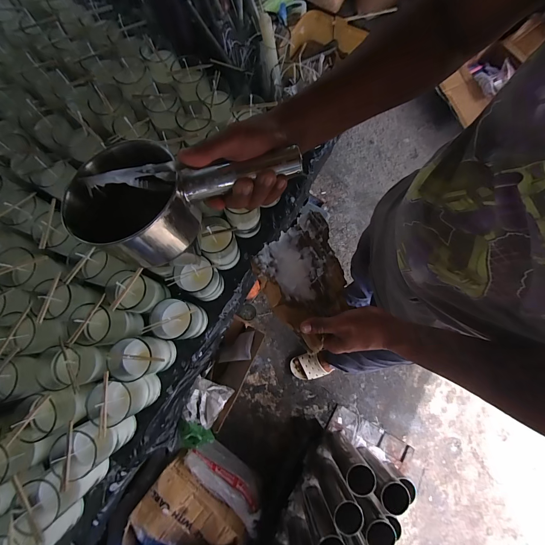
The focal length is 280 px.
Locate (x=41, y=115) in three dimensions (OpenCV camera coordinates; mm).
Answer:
(-437, -297, 535)

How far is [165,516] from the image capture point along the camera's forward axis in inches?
31.89

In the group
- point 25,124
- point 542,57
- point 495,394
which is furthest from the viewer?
point 25,124

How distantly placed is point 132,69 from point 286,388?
1100 mm

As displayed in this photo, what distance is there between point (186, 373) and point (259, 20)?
0.670 m

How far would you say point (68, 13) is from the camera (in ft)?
1.891

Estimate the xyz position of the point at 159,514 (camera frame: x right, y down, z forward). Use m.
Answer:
(-0.324, 0.690, 0.809)

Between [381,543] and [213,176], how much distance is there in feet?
2.993

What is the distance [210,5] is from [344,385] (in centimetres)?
123.7

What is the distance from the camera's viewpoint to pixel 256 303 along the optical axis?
124.1 cm

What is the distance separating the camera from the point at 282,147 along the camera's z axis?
0.947ft

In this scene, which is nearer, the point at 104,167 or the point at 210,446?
the point at 104,167

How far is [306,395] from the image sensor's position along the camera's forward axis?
1.143 metres

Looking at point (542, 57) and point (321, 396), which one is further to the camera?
point (321, 396)

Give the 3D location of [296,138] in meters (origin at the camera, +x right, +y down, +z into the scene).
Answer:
(0.027, -0.148, 0.312)

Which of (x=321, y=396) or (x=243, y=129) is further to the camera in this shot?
(x=321, y=396)

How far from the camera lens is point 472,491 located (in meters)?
1.101

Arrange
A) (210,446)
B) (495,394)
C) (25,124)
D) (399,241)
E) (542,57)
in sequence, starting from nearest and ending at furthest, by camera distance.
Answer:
(542,57) < (495,394) < (399,241) < (25,124) < (210,446)

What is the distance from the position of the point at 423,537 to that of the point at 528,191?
1379 mm

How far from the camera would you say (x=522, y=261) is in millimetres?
255

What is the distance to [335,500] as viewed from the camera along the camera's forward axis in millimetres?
830

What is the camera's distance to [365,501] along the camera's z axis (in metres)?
0.736

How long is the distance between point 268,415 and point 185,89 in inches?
43.29
